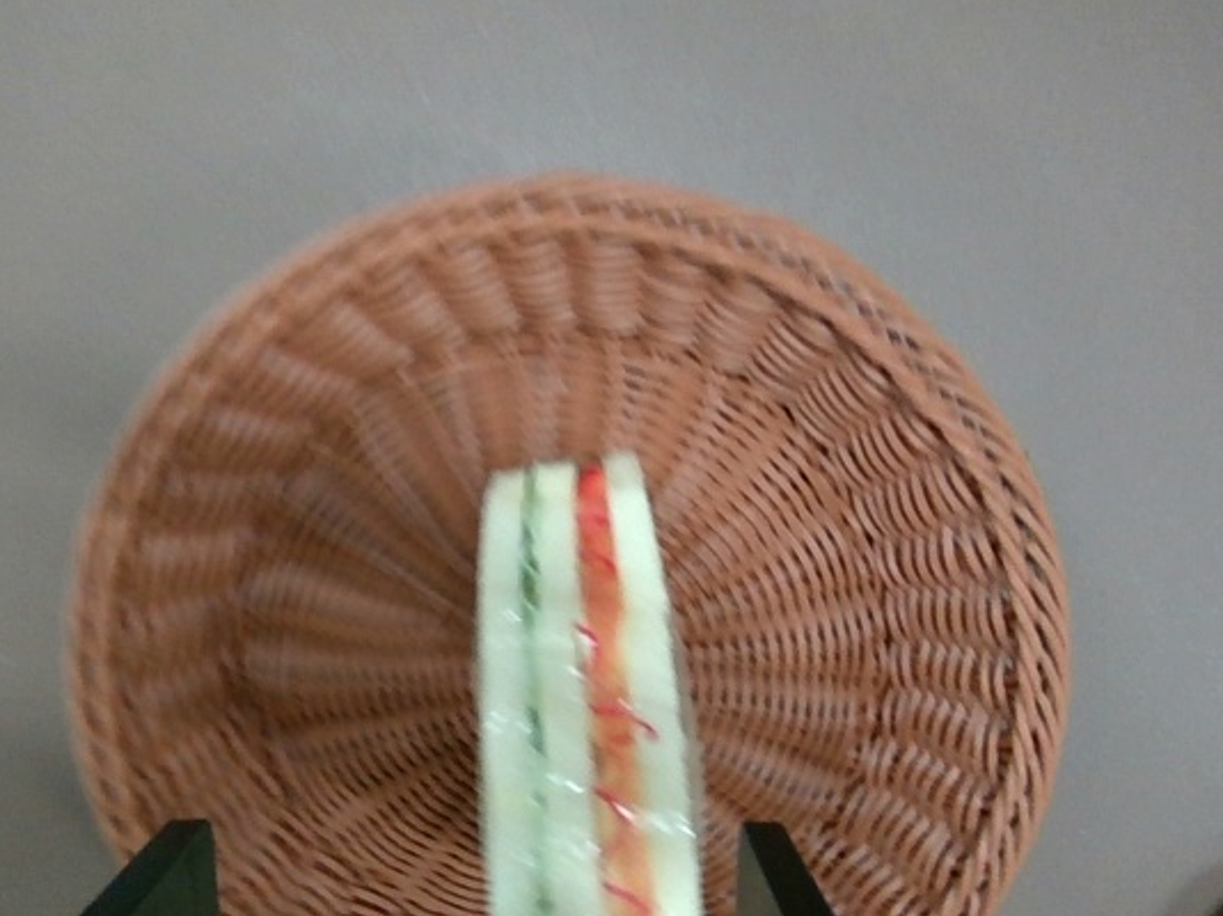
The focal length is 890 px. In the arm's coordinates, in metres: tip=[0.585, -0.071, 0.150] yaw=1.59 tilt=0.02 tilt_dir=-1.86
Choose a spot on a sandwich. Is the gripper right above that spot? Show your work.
Sandwich: at (585, 745)
Where the gripper would land: (502, 729)
Offset right in the picture ≈ 0.020 m
Offset up in the picture ≈ -0.003 m
Picture right, in the arm's axes = (cos(yaw), sin(yaw)) = (cos(1.59), sin(1.59)) = (-0.019, 1.000)
Picture up, in the arm's axes = (-sin(yaw), cos(yaw)) = (-1.000, -0.019)
Move = offset right * picture right + offset up * picture up = 0.020 * (-0.019, 1.000) + (-0.003) * (-1.000, -0.019) = (0.003, 0.020) m
Goal = tip + move = (0.585, -0.071) + (0.003, 0.020) = (0.588, -0.051) m
Distance to move = sqrt(0.003^2 + 0.020^2) = 0.02022 m
Lined up (within 0.02 m)? 0.02022 >= 0.02, so no
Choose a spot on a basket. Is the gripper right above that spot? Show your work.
Basket: at (269, 539)
Where the gripper would land: (502, 729)
Offset right in the picture ≈ -0.082 m
Offset up in the picture ≈ 0.036 m
Picture right, in the arm's axes = (cos(yaw), sin(yaw)) = (cos(1.59), sin(1.59)) = (-0.019, 1.000)
Picture up, in the arm's axes = (-sin(yaw), cos(yaw)) = (-1.000, -0.019)
Move = offset right * picture right + offset up * picture up = -0.082 * (-0.019, 1.000) + 0.036 * (-1.000, -0.019) = (-0.034, -0.083) m
Goal = tip + move = (0.585, -0.071) + (-0.034, -0.083) = (0.551, -0.154) m
Distance to move = sqrt((-0.034)^2 + (-0.083)^2) = 0.090 m
Lined up (within 0.02 m)? 0.090 >= 0.02, so no
